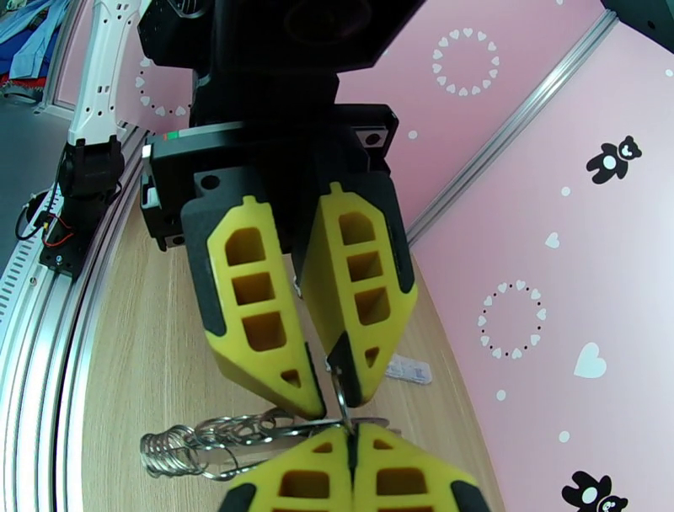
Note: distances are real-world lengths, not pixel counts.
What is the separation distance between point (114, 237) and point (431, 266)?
75.6 cm

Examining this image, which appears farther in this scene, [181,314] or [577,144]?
[577,144]

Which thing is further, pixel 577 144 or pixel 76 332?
pixel 577 144

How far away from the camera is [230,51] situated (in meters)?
0.062

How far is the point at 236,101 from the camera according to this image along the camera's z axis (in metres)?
0.108

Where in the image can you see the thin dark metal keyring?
(202, 440)

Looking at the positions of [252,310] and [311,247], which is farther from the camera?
[311,247]

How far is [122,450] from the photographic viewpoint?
268mm

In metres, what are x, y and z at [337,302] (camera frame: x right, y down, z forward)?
(-0.004, 0.011, 0.104)

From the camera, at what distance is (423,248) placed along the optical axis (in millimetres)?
980

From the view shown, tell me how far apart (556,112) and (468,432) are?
0.790 meters

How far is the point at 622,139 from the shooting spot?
1.826ft

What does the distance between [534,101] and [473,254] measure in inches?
17.92

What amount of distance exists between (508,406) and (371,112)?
67.9cm

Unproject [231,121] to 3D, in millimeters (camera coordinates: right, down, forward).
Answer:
(-43, -51, 114)

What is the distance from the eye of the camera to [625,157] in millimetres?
546

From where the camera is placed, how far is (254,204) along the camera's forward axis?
10.3cm

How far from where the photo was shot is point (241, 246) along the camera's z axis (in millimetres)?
101
